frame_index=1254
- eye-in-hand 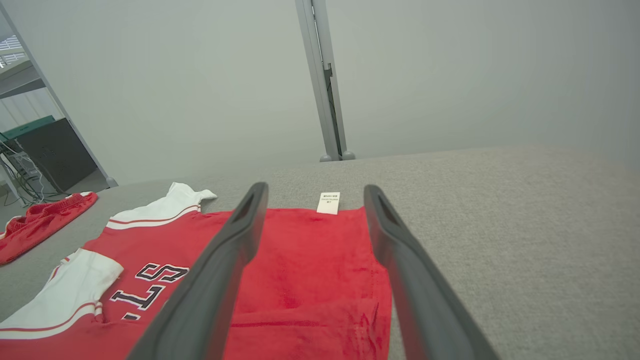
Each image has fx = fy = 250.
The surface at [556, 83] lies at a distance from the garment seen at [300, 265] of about 72.1cm.
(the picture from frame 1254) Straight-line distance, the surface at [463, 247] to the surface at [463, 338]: 20.7cm.
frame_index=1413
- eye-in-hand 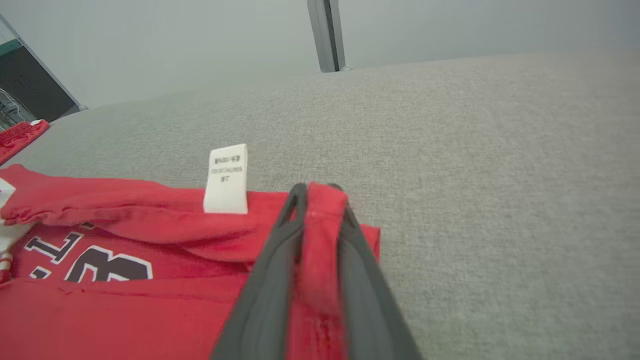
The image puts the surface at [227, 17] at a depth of 57.1cm.
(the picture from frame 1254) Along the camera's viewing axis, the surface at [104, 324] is 21.6cm out.
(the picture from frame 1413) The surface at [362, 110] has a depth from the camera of 23.4cm.
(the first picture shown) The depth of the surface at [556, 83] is 54.7cm.
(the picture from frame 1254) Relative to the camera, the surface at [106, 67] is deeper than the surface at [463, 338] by 70.5cm.
